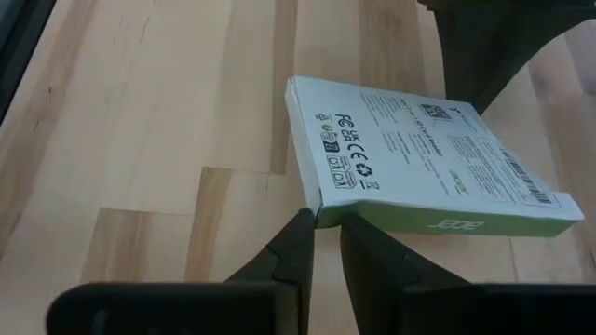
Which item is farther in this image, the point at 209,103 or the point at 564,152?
the point at 564,152

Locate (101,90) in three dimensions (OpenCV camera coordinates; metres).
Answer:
(-0.104, -0.042, 0.157)

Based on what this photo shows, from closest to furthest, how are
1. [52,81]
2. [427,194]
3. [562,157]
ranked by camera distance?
[427,194] < [52,81] < [562,157]

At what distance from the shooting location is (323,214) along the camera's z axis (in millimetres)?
100

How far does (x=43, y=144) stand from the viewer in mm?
141

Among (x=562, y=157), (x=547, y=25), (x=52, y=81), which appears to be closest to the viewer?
(x=547, y=25)

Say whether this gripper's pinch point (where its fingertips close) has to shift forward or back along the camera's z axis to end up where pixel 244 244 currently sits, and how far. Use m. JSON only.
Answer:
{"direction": "forward", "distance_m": 0.036}

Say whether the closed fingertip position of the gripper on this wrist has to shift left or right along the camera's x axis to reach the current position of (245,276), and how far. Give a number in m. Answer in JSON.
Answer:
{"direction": "left", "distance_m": 0.021}

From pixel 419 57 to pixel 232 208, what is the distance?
17.1 cm

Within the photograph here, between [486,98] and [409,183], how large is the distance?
0.088m

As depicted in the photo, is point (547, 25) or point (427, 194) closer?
point (427, 194)

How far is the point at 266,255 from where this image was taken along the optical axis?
7.0 cm

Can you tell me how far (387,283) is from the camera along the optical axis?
0.063 m

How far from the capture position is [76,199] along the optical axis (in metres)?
0.136

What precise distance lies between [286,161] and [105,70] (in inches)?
4.32

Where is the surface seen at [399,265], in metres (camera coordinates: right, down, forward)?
(0.022, 0.021, 0.066)

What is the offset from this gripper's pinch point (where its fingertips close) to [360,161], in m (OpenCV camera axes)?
(0.012, -0.022, 0.003)

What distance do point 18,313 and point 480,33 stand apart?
22.9 centimetres

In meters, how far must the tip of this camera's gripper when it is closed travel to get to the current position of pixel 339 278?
0.053

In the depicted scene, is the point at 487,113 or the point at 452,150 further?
the point at 487,113

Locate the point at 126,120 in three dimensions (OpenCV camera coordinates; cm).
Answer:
(-8.9, -2.5, 15.4)

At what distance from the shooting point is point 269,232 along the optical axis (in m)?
0.149

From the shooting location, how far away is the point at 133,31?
17.5cm

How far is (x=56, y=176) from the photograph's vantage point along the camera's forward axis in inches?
5.42

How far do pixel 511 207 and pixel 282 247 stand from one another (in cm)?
9.2

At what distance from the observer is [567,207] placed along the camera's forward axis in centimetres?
11.3

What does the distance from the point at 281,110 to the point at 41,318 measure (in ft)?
0.471
